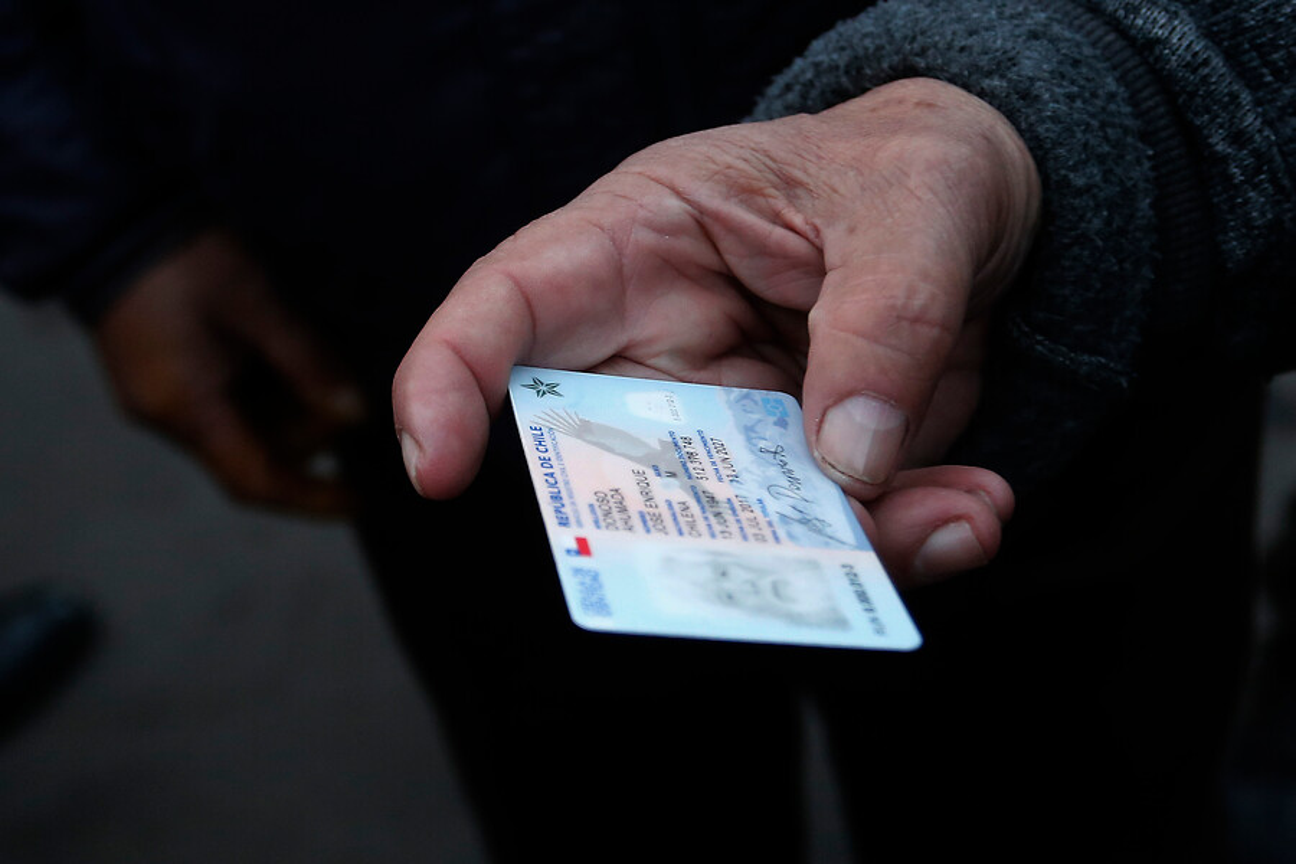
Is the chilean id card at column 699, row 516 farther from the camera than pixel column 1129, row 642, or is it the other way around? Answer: pixel column 1129, row 642
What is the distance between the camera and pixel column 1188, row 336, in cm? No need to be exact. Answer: 33 centimetres
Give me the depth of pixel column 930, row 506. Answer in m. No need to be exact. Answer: 0.29 metres
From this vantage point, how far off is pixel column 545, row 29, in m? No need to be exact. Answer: 0.34 metres
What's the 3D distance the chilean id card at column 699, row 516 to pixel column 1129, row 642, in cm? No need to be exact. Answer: 14 centimetres
